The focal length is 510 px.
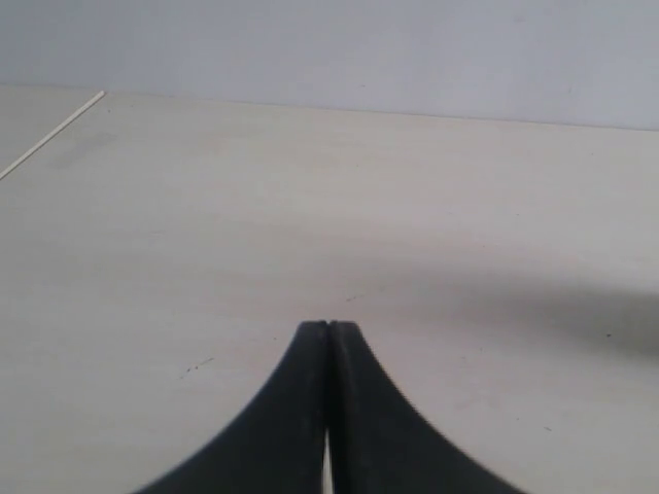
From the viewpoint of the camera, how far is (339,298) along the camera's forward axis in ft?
1.265

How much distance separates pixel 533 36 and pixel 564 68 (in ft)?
0.186

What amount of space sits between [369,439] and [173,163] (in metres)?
0.516

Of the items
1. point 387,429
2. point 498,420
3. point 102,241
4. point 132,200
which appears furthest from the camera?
point 132,200

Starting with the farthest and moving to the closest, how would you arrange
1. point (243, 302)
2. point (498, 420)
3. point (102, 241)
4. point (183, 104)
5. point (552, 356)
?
point (183, 104) > point (102, 241) > point (243, 302) > point (552, 356) > point (498, 420)

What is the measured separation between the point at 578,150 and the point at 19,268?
1.911 feet

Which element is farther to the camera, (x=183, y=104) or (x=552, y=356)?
(x=183, y=104)

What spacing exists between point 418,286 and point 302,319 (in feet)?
0.319

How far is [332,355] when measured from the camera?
9.8cm

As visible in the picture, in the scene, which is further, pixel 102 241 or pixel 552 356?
pixel 102 241

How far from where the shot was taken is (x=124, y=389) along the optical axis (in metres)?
0.318

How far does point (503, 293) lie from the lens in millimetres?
395

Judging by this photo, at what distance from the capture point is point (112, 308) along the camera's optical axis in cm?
37.3

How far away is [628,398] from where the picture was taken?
1.057 ft

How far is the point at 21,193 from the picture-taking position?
491mm

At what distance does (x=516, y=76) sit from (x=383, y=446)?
634 mm

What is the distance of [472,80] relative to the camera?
63.3 cm

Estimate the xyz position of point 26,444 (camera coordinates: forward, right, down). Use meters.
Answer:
(0.288, -0.169, 0.124)

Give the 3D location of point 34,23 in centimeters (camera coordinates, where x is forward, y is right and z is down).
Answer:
(65.1, -37.2, -25.6)

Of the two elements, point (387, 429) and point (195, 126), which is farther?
point (195, 126)

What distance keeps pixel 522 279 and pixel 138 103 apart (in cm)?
52.4

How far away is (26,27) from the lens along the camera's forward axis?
656 mm

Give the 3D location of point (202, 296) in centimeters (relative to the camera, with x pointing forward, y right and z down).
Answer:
(38.4, -9.4, 5.5)
